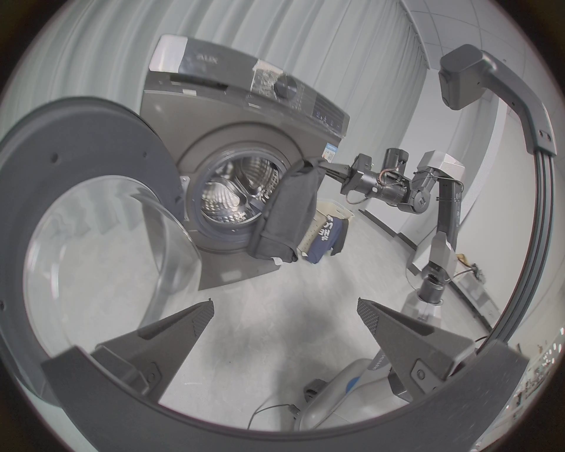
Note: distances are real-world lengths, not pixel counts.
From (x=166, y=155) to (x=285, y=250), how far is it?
387 millimetres

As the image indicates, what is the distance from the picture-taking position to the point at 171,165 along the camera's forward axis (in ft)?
0.745

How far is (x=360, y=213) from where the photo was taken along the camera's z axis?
8.276 ft

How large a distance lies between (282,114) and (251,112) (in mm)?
85

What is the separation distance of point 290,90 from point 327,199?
99.2 centimetres

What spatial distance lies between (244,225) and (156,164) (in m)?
0.434

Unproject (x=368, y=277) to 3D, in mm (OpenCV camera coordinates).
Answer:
(738, 436, 1155)

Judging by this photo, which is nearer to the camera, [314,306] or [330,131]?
[330,131]

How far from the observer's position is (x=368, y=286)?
3.476ft

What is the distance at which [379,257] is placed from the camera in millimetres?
1497

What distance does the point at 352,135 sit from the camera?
1.266m

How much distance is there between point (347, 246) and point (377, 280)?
0.442 m

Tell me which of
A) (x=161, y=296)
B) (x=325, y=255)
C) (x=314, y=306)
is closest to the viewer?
(x=161, y=296)

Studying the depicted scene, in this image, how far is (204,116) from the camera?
0.854 ft

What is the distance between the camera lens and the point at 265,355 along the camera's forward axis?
503 millimetres

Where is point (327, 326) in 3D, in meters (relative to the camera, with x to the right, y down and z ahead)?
(0.236, 0.527, 0.691)

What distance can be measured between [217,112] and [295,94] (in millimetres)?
206

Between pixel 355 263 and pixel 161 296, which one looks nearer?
pixel 161 296

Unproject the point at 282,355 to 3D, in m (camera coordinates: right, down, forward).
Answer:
(0.001, 0.544, 0.517)

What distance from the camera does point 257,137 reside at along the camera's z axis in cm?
36.5

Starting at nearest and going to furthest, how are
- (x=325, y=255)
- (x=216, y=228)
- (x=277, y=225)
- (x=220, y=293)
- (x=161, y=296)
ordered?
(x=161, y=296) < (x=277, y=225) < (x=216, y=228) < (x=220, y=293) < (x=325, y=255)

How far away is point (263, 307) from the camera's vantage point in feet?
2.244

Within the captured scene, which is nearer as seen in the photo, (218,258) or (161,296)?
(161,296)
